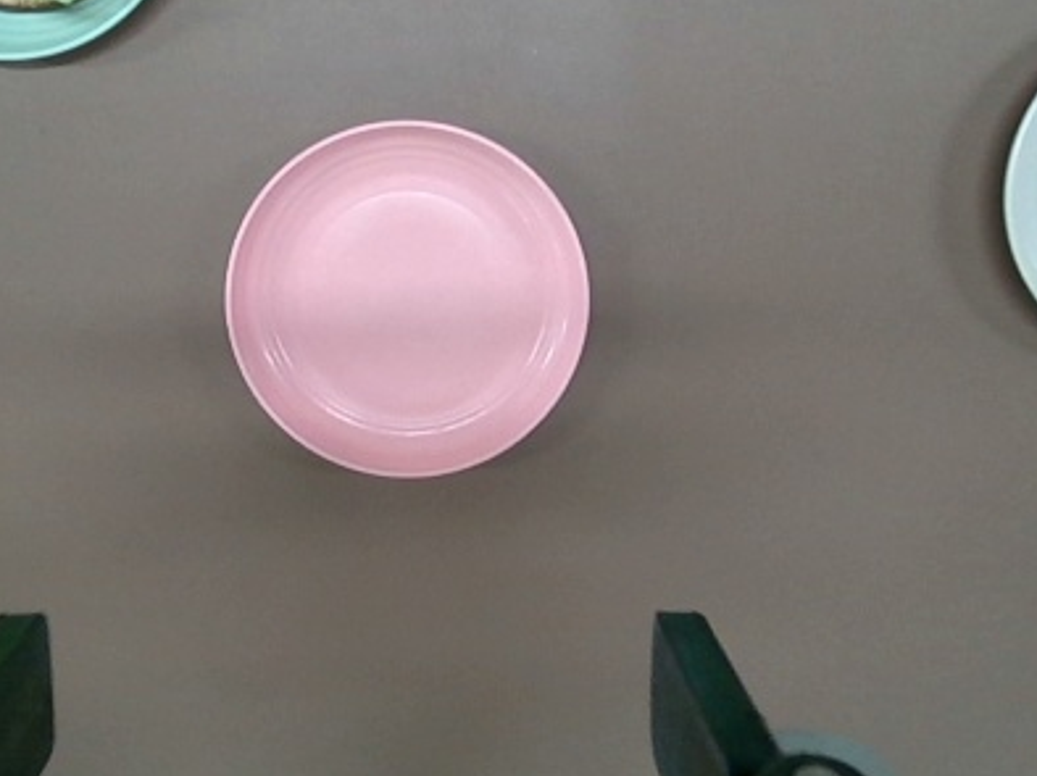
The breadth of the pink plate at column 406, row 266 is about 195 mm.
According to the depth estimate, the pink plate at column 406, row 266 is 574 mm from the camera.
